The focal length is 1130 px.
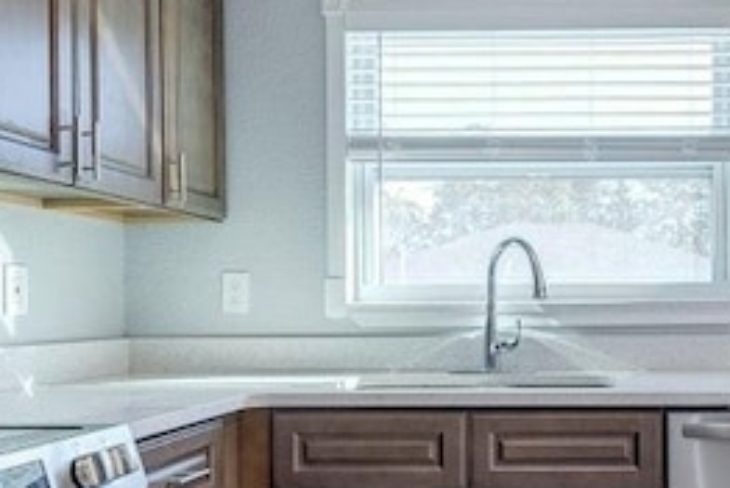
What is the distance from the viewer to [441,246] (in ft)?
10.6

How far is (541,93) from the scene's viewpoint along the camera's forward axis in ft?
10.4

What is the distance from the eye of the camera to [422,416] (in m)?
2.50

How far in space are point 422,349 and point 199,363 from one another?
2.04ft

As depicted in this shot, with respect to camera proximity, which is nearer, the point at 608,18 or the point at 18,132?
the point at 18,132

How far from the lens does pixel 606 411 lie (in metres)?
2.44

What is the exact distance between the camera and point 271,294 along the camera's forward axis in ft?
10.7

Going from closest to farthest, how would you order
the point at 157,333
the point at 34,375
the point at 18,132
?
the point at 18,132
the point at 34,375
the point at 157,333

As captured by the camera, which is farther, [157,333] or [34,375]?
[157,333]

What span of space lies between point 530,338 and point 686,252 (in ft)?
1.67

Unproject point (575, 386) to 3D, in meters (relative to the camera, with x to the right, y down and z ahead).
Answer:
(0.51, 0.34, 2.67)

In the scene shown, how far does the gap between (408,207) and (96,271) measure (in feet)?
2.79

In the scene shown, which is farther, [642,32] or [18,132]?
[642,32]

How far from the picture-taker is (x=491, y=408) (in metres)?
2.48

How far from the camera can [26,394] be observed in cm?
256

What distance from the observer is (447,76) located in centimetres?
322

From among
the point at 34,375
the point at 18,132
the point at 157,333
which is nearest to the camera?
the point at 18,132

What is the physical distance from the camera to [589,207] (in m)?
3.16

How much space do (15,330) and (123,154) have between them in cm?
51

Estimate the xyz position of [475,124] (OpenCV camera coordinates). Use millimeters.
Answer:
(314, -336, 3195)

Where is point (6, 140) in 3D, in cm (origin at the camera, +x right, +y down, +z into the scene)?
(-63, -18, 218)

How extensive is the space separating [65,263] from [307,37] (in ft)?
2.97

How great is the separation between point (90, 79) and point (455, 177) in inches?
43.0
